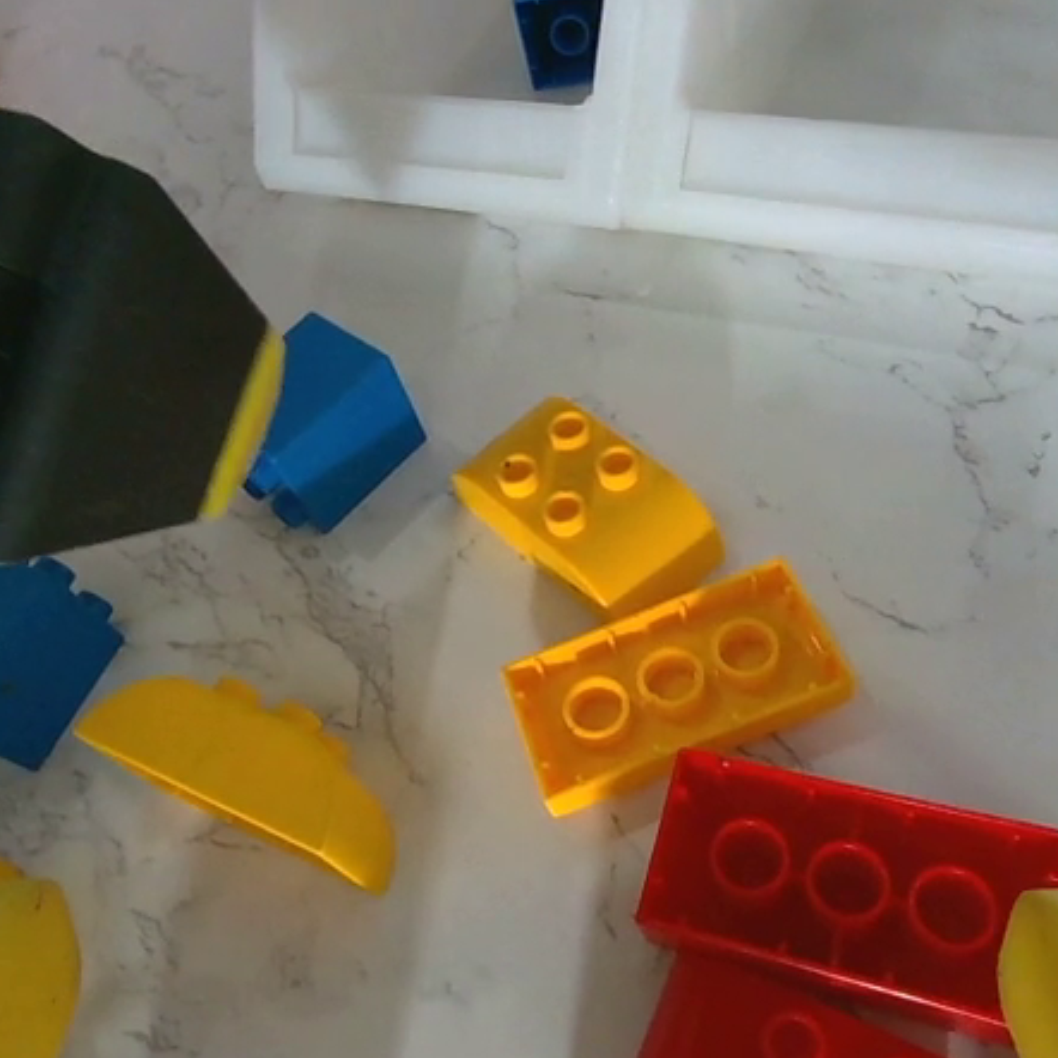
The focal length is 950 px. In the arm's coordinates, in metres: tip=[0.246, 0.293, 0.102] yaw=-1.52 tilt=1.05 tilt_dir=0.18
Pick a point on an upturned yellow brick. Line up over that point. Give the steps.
Upturned yellow brick: pixel (678, 685)
Where the gripper would land: (640, 1053)
Gap right in the picture ~ 0.011 m
Gap up in the picture ~ 0.067 m
Picture right, in the arm's axes = (cos(yaw), sin(yaw)) = (cos(-1.52), sin(-1.52)) = (0.051, -0.999)
Picture up, in the arm's axes = (-sin(yaw), cos(yaw)) = (0.999, 0.051)
Move = gap right * picture right + gap up * picture up = 0.011 * (0.051, -0.999) + 0.067 * (0.999, 0.051) = (0.067, -0.008) m
Target = tip + move = (0.246, 0.293) + (0.067, -0.008) = (0.313, 0.285) m
Distance to move = sqrt(0.067**2 + (-0.008)**2) = 0.067 m
Lined up to begin with (within 0.02 m)? 0.067 >= 0.02, so no
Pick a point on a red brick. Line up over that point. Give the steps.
Red brick: pixel (858, 879)
Where the gripper would land: (640, 1053)
Gap right in the picture ~ 0.038 m
Gap up in the picture ~ 0.024 m
Picture right, in the arm's axes = (cos(yaw), sin(yaw)) = (cos(-1.52), sin(-1.52)) = (0.051, -0.999)
Picture up, in the arm's axes = (-sin(yaw), cos(yaw)) = (0.999, 0.051)
Move = gap right * picture right + gap up * picture up = 0.038 * (0.051, -0.999) + 0.024 * (0.999, 0.051) = (0.026, -0.037) m
Target = tip + move = (0.246, 0.293) + (0.026, -0.037) = (0.272, 0.256) m
Distance to move = sqrt(0.026**2 + (-0.037)**2) = 0.045 m
Lined up to begin with (within 0.02 m)? 0.045 >= 0.02, so no
